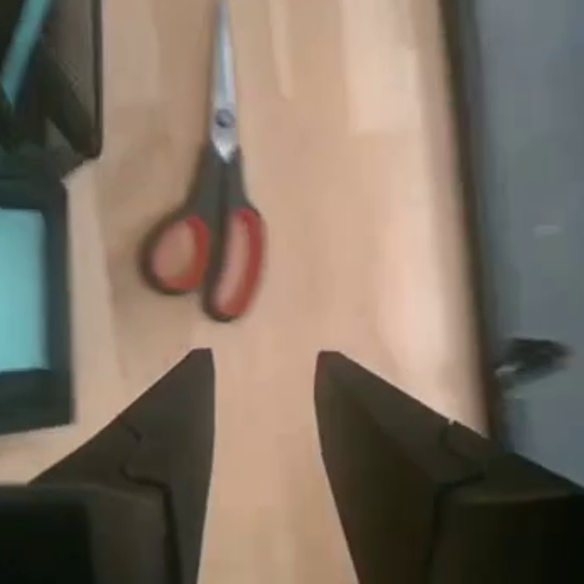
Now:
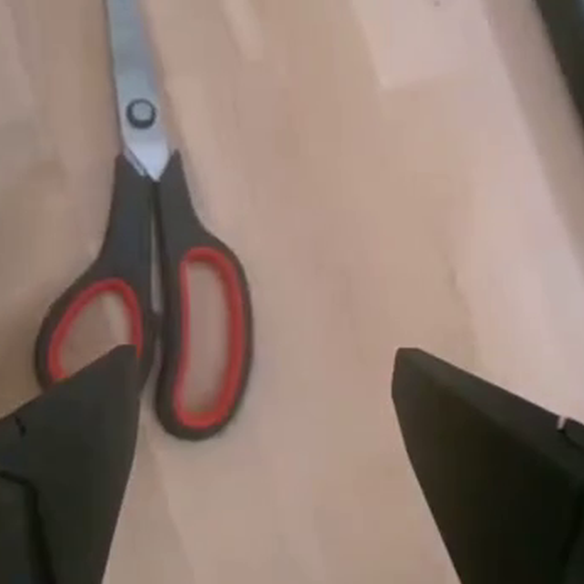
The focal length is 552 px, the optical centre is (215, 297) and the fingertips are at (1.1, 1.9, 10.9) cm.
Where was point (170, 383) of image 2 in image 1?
[213, 290]
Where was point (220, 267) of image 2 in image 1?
[250, 224]
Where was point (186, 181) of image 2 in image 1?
[242, 167]
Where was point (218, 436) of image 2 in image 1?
[231, 324]
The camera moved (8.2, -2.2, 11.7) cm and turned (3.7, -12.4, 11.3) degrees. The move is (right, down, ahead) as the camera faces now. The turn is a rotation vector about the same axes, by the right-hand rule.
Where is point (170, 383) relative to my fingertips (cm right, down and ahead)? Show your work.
In image 1: (213, 290)
Lens distortion: small
Without the rotation = (213, 290) rotated by (-3.7, 12.4, -11.3) degrees = (336, 314)
Shift in x = 336 - 170 = 166 px
Pixels from centre = 336 - 215 = 121 px
Depth = (focal length * move right - pixels from centre * move ahead) / shift = (552 * 8.2 - 121 * 11.7) / 166 = (4526.4 - 1415.7) / 166 = 3110.7 / 166 = 18.7 cm
Right of the camera = (x - centre x) * depth / focal length = (170 - 215) * 18.7 / 552 = -1.5 cm
Down from the camera = (y - centre y) * depth / focal length = (383 - 297) * 18.7 / 552 = 2.9 cm
From the fingertips = (right, down, depth) - fingertips = (-1.5, 2.9, 18.7) - (1.1, 1.9, 10.9) = (-2.6, 1.0, 7.8) cm
If I closed now, would that point be between the fingertips? no
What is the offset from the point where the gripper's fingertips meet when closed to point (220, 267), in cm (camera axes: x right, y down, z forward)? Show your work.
In image 1: (250, 224)
Lens distortion: small
Without the rotation = (250, 224) rotated by (-3.7, 12.4, -11.3) degrees = (360, 240)
Shift in x = 360 - 220 = 140 px
Pixels from centre = 360 - 215 = 145 px
Depth = (focal length * move right - pixels from centre * move ahead) / shift = (552 * 8.2 - 145 * 11.7) / 140 = (4526.4 - 1696.5) / 140 = 2829.9 / 140 = 20.2 cm
Right of the camera = (x - centre x) * depth / focal length = (220 - 215) * 20.2 / 552 = 0.2 cm
Down from the camera = (y - centre y) * depth / focal length = (267 - 297) * 20.2 / 552 = -1.1 cm
From the fingertips = (right, down, depth) - fingertips = (0.2, -1.1, 20.2) - (1.1, 1.9, 10.9) = (-0.9, -3.0, 9.3) cm
If I closed now, would that point be between the fingertips? no
